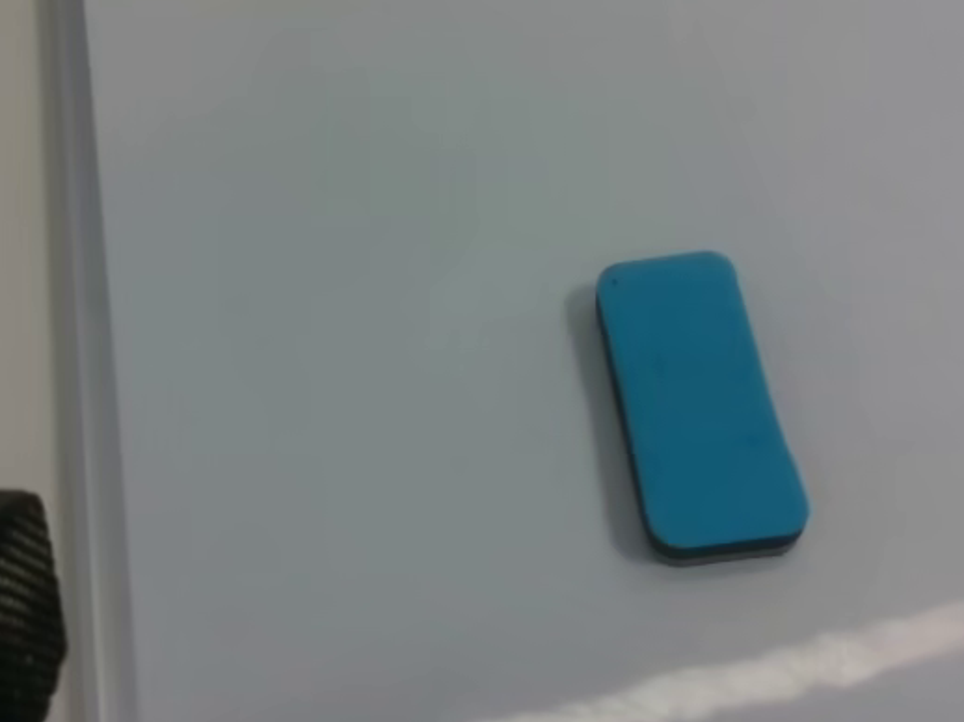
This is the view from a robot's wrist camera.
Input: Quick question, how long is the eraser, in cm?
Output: 11.0
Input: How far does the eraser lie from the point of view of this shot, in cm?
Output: 38.9
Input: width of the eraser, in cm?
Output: 5.2
